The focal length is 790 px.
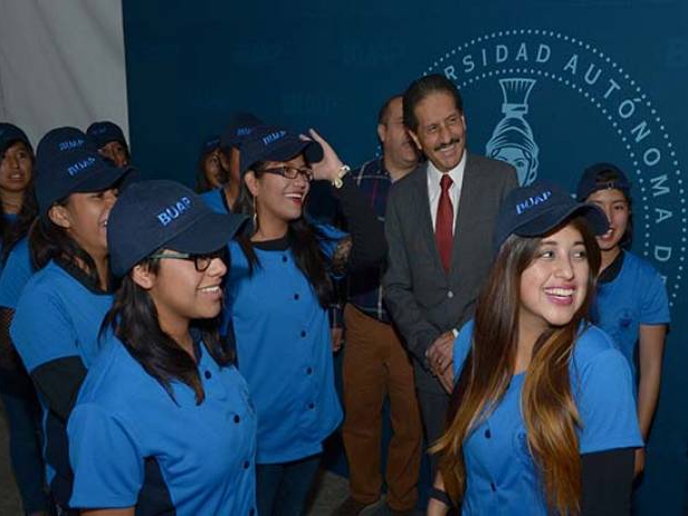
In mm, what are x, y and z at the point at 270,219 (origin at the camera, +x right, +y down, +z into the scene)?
(-245, -129, 2656)

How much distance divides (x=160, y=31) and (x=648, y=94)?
2.74 m

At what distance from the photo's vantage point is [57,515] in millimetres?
3332

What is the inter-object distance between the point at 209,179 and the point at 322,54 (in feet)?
2.94

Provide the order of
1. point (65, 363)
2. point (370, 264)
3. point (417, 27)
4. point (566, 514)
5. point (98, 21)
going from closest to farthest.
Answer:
1. point (566, 514)
2. point (65, 363)
3. point (370, 264)
4. point (417, 27)
5. point (98, 21)

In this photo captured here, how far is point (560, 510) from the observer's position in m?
1.60

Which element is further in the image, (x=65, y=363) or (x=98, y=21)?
(x=98, y=21)

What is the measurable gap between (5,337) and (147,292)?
152 centimetres

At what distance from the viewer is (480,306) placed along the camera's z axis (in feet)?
5.86

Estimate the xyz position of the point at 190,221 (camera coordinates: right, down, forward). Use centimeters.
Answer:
(-33, -8, 171)

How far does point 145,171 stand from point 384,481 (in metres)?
2.29

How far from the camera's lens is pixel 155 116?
4613mm

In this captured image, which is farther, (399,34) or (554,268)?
(399,34)

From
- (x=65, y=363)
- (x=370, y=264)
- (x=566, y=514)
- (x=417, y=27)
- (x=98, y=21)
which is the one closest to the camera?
(x=566, y=514)

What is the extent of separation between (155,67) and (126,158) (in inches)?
21.6

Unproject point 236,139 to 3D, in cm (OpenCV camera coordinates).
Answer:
(-42, -47, 311)

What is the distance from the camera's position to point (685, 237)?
9.47 ft

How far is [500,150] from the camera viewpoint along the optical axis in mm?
3293

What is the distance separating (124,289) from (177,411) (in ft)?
1.00

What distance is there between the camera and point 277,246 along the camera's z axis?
2.64 m

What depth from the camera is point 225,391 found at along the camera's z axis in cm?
179

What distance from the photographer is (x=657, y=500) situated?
123 inches

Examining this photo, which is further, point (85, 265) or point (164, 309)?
point (85, 265)
